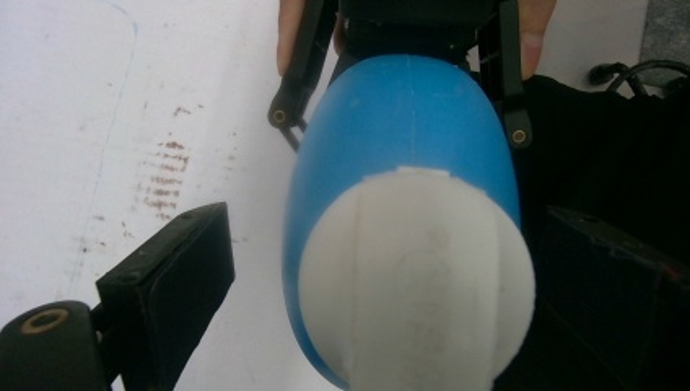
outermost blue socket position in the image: Not in frame.
white cap pixel: (415, 276)
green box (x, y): Not in frame.
